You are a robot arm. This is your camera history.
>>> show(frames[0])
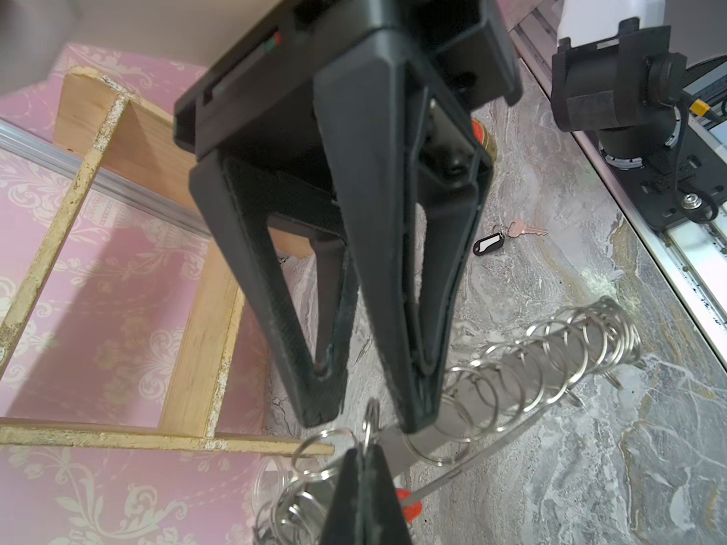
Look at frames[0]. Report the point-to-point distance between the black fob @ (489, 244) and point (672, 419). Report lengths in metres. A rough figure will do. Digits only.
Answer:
0.25
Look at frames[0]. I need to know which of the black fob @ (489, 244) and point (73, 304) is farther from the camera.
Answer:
point (73, 304)
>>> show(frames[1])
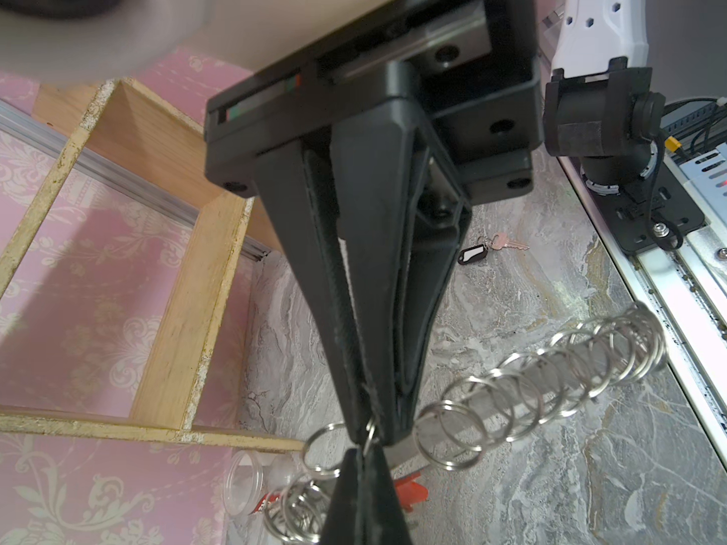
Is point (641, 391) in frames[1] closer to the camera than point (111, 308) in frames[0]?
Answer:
yep
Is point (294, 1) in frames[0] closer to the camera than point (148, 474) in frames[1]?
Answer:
yep
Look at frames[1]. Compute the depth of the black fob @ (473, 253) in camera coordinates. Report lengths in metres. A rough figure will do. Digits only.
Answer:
0.48
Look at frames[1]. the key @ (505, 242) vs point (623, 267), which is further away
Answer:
key @ (505, 242)
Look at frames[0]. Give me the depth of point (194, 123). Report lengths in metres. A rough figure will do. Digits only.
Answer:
0.11
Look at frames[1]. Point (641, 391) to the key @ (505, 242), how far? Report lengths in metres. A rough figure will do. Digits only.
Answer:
0.21
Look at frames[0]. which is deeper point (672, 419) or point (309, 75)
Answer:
point (672, 419)
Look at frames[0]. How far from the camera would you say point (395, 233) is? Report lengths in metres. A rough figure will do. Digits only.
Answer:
0.07
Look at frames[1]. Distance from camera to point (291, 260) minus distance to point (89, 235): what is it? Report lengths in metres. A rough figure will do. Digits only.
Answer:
-0.56
